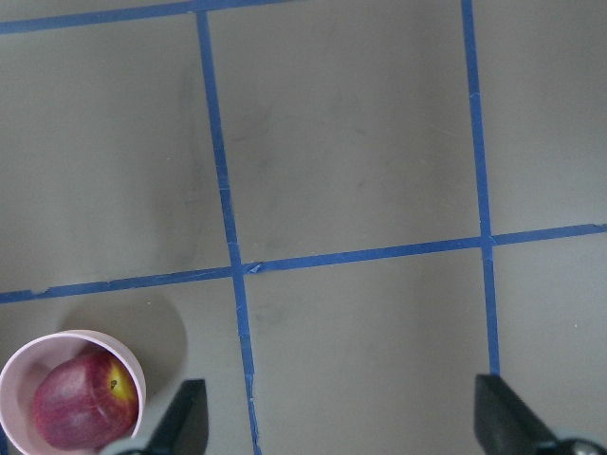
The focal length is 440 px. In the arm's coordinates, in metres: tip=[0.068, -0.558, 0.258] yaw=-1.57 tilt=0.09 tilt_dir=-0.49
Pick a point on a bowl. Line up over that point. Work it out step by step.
Bowl: at (32, 362)
Where the gripper would land: (309, 283)
Gap right in the image ≈ -0.244 m
Gap up in the image ≈ -0.058 m
Image right, in the arm's axes = (cos(yaw), sin(yaw)) = (cos(-1.57), sin(-1.57)) = (0.001, -1.000)
Image up, in the arm's axes = (-sin(yaw), cos(yaw)) = (1.000, 0.001)
Move = gap right · image right + gap up · image up = -0.244 · (0.001, -1.000) + (-0.058) · (1.000, 0.001) = (-0.058, 0.244) m
Target = tip + move = (0.068, -0.558) + (-0.058, 0.244) = (0.010, -0.314) m
Distance to move = √((-0.058)² + 0.244²) = 0.251 m
Lined up to begin with (within 0.02 m)? 0.251 ≥ 0.02, so no
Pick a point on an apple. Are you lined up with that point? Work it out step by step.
Apple: at (85, 407)
Where the gripper would land: (309, 283)
Gap right in the image ≈ -0.179 m
Gap up in the image ≈ -0.080 m
Image right, in the arm's axes = (cos(yaw), sin(yaw)) = (cos(-1.57), sin(-1.57)) = (0.001, -1.000)
Image up, in the arm's axes = (-sin(yaw), cos(yaw)) = (1.000, 0.001)
Move = gap right · image right + gap up · image up = -0.179 · (0.001, -1.000) + (-0.080) · (1.000, 0.001) = (-0.080, 0.179) m
Target = tip + move = (0.068, -0.558) + (-0.080, 0.179) = (-0.012, -0.379) m
Distance to move = √((-0.080)² + 0.179²) = 0.196 m
Lined up (within 0.02 m)? 0.196 ≥ 0.02, so no
